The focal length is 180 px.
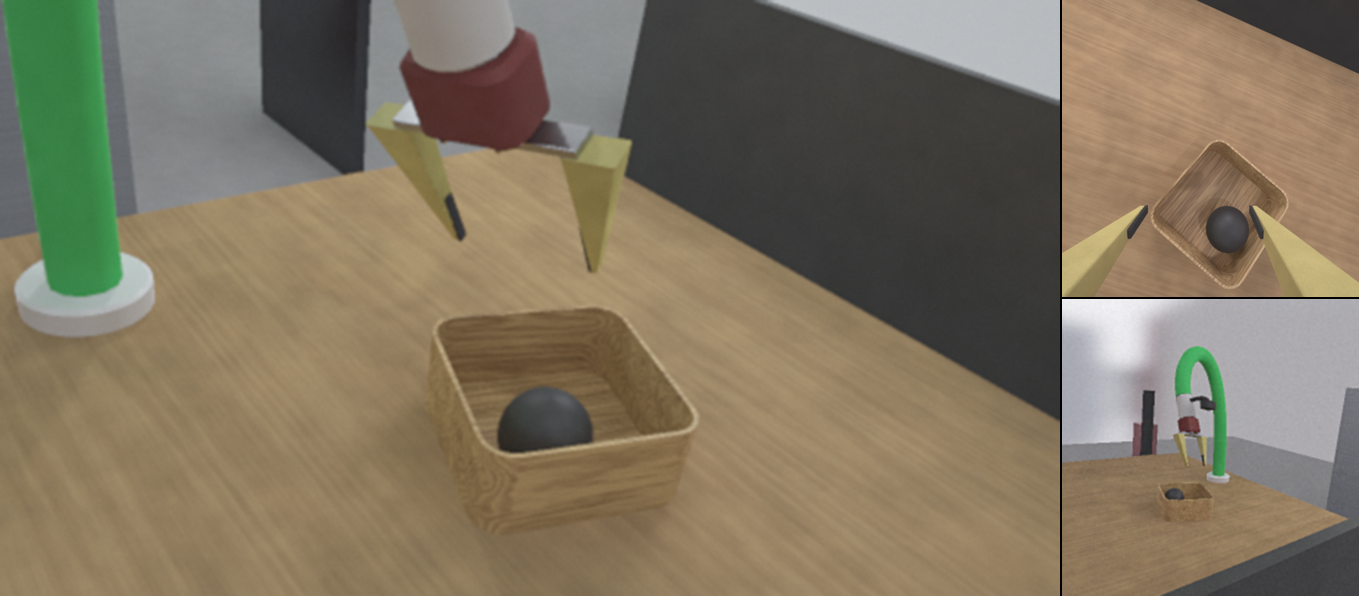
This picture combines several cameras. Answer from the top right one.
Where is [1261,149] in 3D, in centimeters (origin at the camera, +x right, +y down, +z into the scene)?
(9.1, 0.1, 32.3)

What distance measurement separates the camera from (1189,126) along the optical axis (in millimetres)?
310

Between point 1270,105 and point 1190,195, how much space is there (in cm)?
22.6

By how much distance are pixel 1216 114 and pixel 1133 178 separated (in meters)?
0.176

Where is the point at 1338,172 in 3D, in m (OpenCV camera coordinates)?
(0.243, 0.046, 0.339)

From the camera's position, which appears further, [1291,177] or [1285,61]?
[1285,61]

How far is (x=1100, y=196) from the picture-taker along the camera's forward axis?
0.860 feet

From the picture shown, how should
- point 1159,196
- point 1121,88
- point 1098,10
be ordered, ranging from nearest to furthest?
point 1159,196 < point 1121,88 < point 1098,10

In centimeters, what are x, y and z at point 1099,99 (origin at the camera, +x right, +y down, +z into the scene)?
(-18.3, -8.1, 29.5)

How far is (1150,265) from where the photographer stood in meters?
0.253

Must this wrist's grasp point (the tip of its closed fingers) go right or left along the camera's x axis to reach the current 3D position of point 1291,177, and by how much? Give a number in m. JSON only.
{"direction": "right", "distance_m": 0.155}

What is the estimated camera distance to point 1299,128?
34.7 cm

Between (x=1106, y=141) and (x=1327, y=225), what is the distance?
396 mm

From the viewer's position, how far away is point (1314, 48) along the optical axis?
52.5cm

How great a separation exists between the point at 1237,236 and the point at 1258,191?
100 millimetres

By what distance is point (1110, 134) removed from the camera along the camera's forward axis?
0.934 ft

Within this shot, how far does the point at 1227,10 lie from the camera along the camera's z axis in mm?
509

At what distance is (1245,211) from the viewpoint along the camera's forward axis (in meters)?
0.289

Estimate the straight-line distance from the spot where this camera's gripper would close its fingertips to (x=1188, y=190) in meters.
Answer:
0.127

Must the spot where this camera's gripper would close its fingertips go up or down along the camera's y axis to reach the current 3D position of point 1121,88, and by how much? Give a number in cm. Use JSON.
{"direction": "up", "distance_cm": 15.6}

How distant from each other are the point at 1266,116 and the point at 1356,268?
11.81 inches

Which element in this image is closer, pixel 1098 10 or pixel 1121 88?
pixel 1121 88

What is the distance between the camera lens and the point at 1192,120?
0.314 meters

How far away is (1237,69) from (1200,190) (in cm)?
24.5

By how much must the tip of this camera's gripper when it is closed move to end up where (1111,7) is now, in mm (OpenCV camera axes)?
(-176, -320, 181)

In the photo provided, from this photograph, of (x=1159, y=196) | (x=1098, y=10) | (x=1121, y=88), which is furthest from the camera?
(x=1098, y=10)
